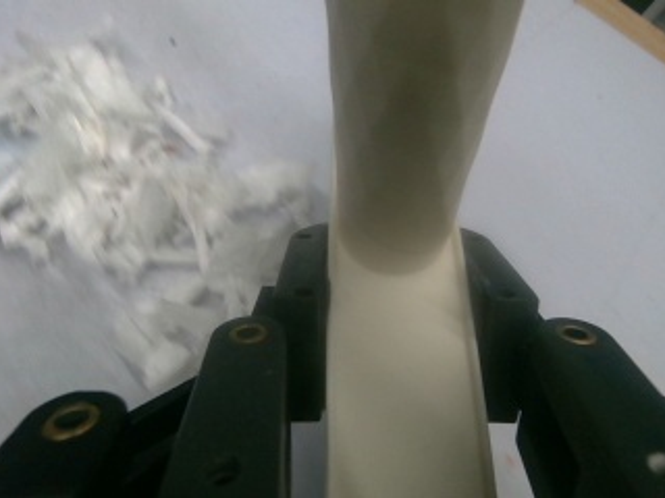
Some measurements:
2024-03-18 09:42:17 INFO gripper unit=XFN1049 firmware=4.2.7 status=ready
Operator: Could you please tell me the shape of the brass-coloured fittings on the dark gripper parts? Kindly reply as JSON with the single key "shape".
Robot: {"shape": "ring"}
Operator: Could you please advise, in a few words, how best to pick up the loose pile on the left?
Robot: Gather it gently, in small clumps
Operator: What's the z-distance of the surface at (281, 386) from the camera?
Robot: 6.2 centimeters
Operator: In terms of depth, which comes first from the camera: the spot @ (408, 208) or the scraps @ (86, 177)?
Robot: the spot @ (408, 208)
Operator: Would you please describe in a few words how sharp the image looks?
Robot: Soft and somewhat blurry
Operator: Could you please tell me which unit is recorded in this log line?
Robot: The unit recorded in the log line is XFN1049.
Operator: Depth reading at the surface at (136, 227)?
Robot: 16.4 centimeters
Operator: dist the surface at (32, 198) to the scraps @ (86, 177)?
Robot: 1.9 centimeters
